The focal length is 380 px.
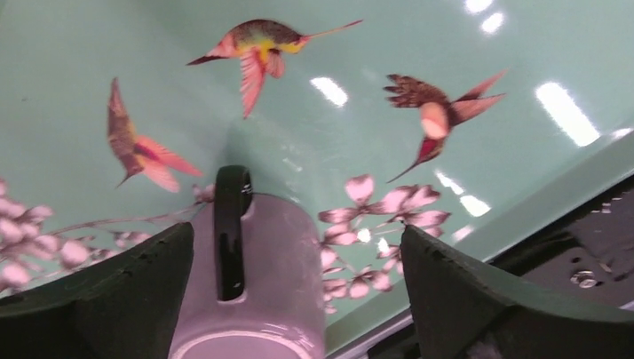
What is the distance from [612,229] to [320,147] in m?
0.219

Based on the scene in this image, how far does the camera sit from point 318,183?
0.757 ft

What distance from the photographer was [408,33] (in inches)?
7.21

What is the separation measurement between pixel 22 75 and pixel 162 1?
83 millimetres

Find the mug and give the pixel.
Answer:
(268, 293)

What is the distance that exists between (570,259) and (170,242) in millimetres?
291

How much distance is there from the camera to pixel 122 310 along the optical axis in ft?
0.293

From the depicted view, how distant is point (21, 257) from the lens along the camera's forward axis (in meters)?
0.251

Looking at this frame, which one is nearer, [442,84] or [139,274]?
[139,274]

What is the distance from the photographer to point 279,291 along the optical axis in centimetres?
18.0

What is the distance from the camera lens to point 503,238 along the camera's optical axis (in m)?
0.254

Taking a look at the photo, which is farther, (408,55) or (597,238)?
(597,238)

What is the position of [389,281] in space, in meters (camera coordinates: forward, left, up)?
(0.289, -0.054, -0.076)

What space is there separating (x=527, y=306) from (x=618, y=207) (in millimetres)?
252

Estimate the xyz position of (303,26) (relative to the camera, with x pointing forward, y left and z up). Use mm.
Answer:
(178, 7, 71)

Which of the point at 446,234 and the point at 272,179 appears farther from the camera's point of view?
the point at 446,234

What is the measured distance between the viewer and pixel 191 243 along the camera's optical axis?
0.146 metres

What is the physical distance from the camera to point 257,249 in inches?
7.55
